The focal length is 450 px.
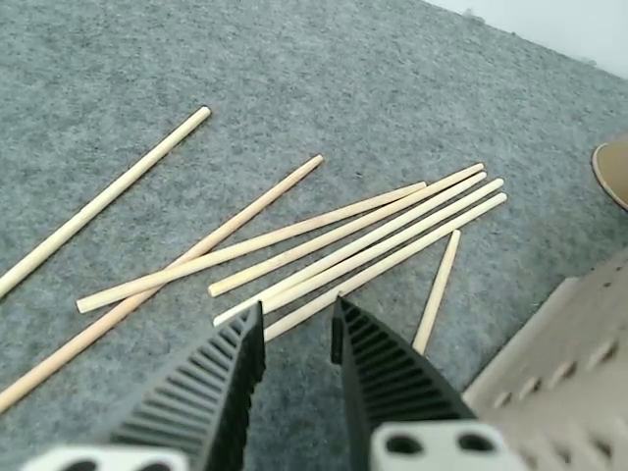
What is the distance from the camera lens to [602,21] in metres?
0.279

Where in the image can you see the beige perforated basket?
(560, 364)

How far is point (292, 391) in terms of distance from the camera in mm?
159

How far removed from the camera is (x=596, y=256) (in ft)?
0.654

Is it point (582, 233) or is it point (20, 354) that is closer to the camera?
point (20, 354)

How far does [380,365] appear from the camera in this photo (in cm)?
10.7

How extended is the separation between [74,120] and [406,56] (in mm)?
181

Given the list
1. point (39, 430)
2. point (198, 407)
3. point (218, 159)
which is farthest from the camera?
point (218, 159)

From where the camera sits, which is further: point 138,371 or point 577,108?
point 577,108

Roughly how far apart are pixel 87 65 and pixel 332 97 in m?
0.119

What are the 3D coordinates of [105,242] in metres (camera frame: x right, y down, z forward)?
(-0.074, 0.005, 0.167)

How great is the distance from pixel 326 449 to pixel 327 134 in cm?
14.1

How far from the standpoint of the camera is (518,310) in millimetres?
185

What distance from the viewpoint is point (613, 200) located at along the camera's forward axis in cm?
21.6

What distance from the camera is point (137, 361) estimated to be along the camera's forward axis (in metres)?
0.151

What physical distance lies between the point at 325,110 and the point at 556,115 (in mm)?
125

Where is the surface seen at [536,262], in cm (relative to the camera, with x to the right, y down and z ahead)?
(10.2, 1.4, 19.7)

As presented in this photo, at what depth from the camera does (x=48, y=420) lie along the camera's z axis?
137 millimetres
